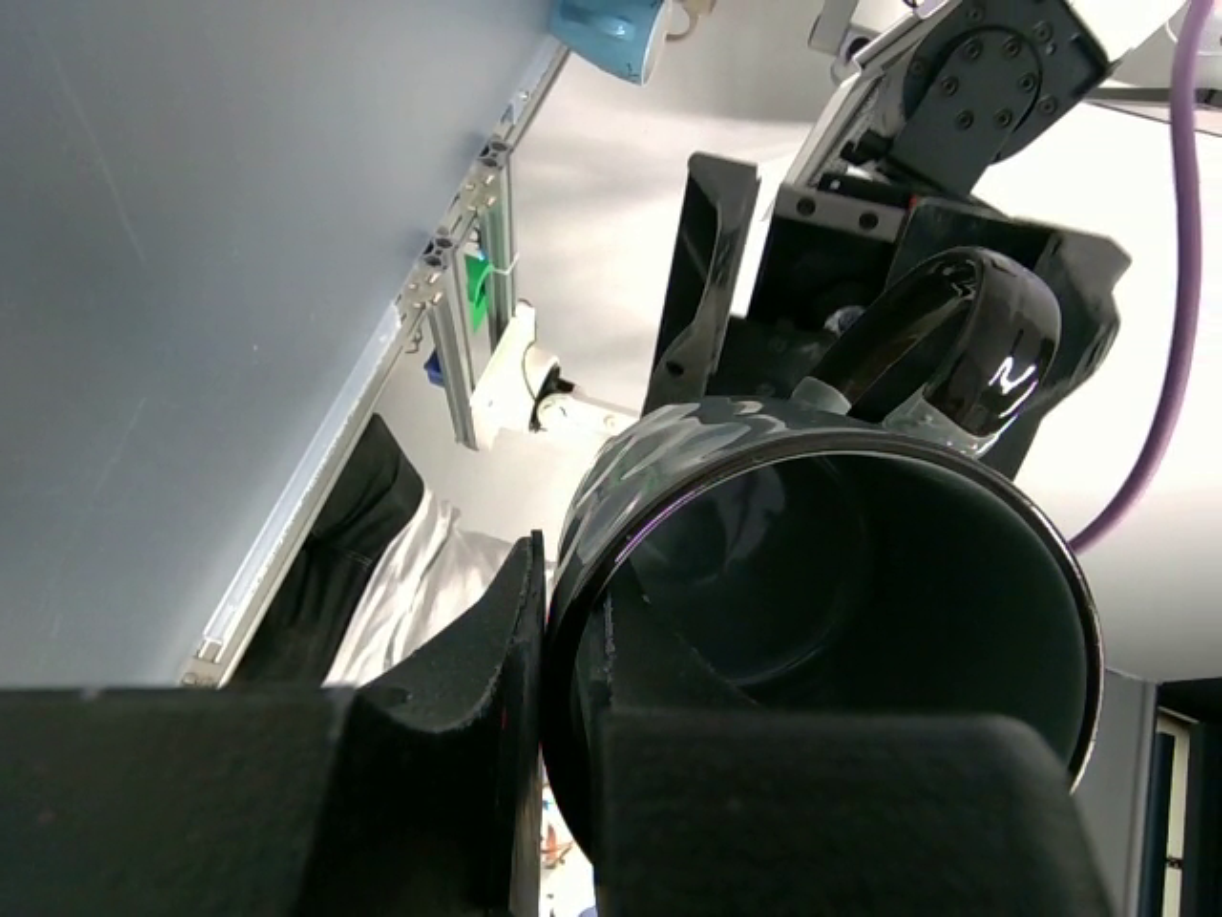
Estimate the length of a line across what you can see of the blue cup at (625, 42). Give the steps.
Actual span ≈ 9.9 cm
Edge pixels: (564, 42), (663, 42)
Span in pixels = 663 − 564 = 99 px
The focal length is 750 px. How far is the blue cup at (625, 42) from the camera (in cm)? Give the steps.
Depth = focal length × actual span ÷ span in pixels = 750 × 9.9 ÷ 99 = 75.0 cm
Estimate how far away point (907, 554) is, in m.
0.171
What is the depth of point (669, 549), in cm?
19.2
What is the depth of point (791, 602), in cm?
19.2
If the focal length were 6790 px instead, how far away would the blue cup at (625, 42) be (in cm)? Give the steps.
Depth = focal length × actual span ÷ span in pixels = 6790 × 9.9 ÷ 99 = 679.0 cm
